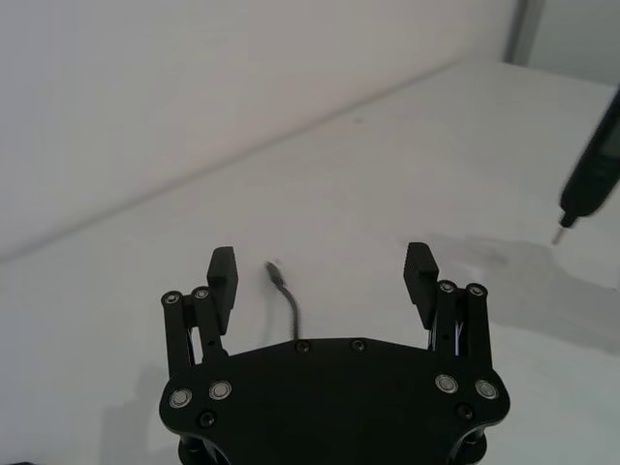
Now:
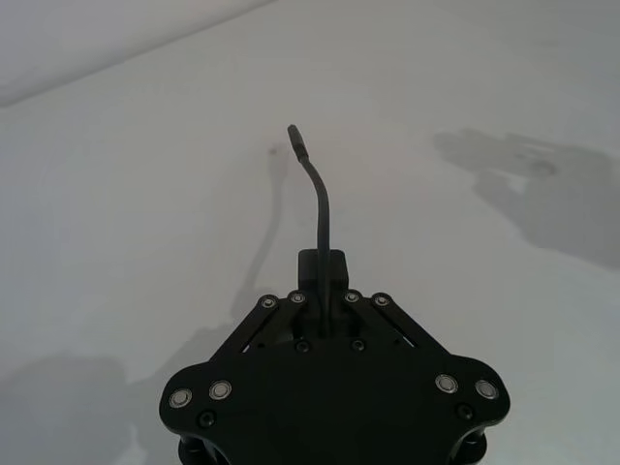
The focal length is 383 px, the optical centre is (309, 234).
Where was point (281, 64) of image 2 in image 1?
[296, 220]
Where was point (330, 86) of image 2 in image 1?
[337, 233]
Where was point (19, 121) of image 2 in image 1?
[95, 285]
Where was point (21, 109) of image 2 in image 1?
[97, 276]
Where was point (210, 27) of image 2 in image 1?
[238, 198]
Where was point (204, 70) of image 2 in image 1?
[236, 230]
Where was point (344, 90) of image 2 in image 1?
[348, 235]
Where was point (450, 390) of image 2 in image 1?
on the gripper
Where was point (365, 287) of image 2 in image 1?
hidden
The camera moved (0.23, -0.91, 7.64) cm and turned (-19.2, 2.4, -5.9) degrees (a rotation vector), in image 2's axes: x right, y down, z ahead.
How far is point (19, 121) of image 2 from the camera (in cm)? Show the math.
Match in image 1: (95, 285)
Lens distortion: small
Without the rotation = (95, 285) rotated by (19.2, -2.4, 5.9) degrees = (71, 131)
Disparity in x = 71 - 19 = 52 px
Pixels from centre = 71 - 309 = -238 px
Depth = (focal length × move right - pixels from centre × move ahead) / disparity = (383 × 0.23 - (-238) × 7.64) / 52 = (88.09 - (-1818.32)) / 52 = 1906.41 / 52 = 36.7 cm
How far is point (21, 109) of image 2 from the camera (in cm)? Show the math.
Match in image 1: (97, 276)
Lens distortion: small
Without the rotation = (97, 276) rotated by (19.2, -2.4, 5.9) degrees = (72, 121)
Disparity in x = 72 - 21 = 51 px
Pixels from centre = 72 - 309 = -237 px
Depth = (focal length × move right - pixels from centre × move ahead) / disparity = (383 × 0.23 - (-237) × 7.64) / 51 = (88.09 - (-1810.68)) / 51 = 1898.77 / 51 = 37.2 cm
